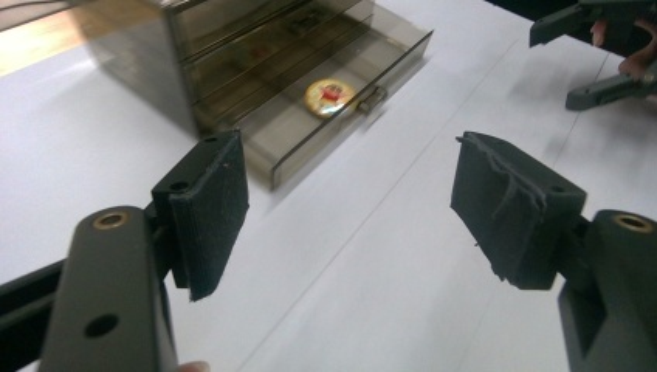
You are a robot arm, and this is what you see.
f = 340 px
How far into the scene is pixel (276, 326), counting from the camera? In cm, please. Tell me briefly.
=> About 18.6 centimeters from the camera.
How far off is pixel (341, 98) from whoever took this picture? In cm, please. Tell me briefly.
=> Somewhere near 29.2 centimeters.
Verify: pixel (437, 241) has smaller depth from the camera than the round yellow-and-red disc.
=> Yes.
